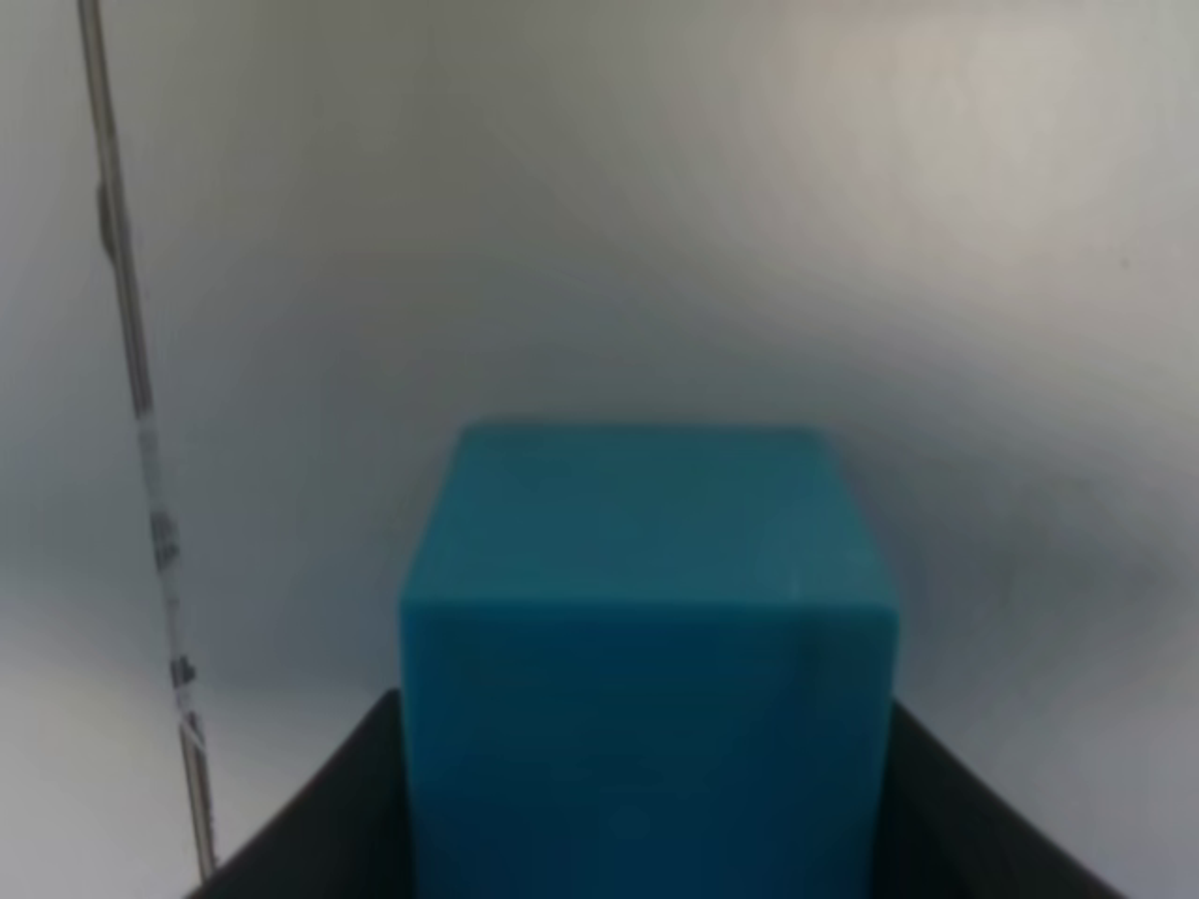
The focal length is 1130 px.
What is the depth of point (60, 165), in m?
0.12
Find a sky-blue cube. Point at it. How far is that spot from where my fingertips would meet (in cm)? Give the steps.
Where the fingertips would meet: pixel (641, 733), depth ≈ 12.4 cm
Sky-blue cube: pixel (645, 656), depth ≈ 9.5 cm
Ahead = object depth - fingertip depth = 9.5 - 12.4 = -2.9 cm
Right of the fingertips ≈ 0.0 cm
Down from the fingertips ≈ -1.3 cm
Straight-line distance = √(ahead² + right² + down²) = √((-2.9)² + 0.0² + (-1.3)²) = 3.2 cm
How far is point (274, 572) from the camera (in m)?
0.14
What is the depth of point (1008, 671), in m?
0.14
